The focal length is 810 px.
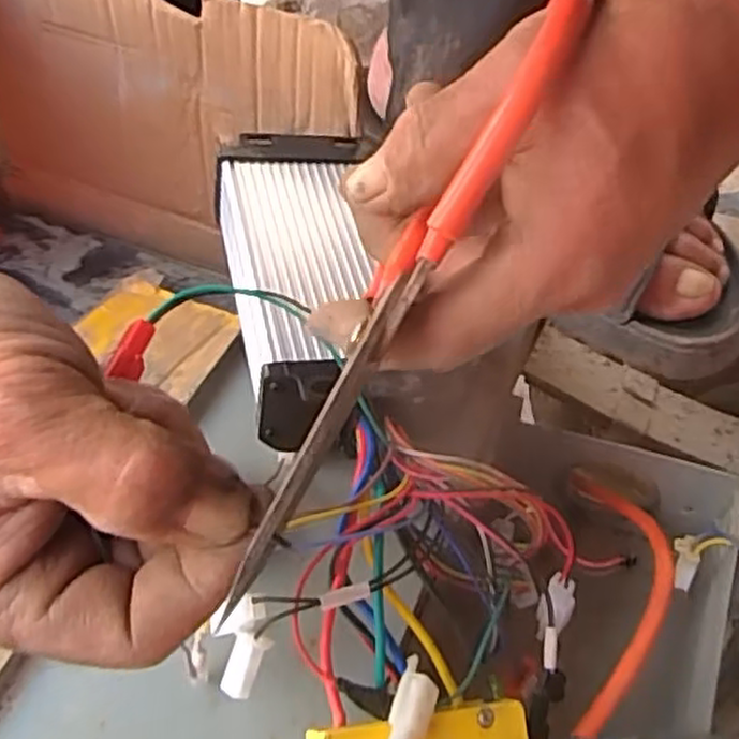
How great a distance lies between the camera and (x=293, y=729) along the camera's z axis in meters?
0.294

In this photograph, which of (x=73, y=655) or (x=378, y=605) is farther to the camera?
(x=378, y=605)

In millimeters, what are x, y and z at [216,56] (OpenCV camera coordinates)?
(-79, -163, 439)

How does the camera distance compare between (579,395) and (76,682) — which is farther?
(579,395)

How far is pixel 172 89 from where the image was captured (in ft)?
1.520

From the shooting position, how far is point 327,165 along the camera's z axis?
41.1cm

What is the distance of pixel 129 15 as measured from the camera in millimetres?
447

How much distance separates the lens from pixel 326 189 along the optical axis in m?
0.410

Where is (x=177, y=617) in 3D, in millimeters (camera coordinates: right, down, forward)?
(-47, 61, 200)

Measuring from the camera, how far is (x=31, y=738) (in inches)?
11.31

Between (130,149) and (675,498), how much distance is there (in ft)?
1.218

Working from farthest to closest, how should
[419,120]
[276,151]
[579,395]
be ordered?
[579,395], [276,151], [419,120]

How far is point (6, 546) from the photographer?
0.640ft

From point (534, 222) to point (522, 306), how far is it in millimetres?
23

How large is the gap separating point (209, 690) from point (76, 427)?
0.158 m

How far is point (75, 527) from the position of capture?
0.690ft

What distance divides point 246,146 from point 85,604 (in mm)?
273

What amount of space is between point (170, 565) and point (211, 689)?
0.118 meters

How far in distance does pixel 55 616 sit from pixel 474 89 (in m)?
0.172

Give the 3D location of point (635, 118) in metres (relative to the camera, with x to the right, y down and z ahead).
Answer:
(0.069, -0.065, 0.210)

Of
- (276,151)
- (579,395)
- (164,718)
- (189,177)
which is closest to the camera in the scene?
(164,718)

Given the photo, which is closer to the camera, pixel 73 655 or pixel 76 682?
pixel 73 655

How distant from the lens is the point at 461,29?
350mm
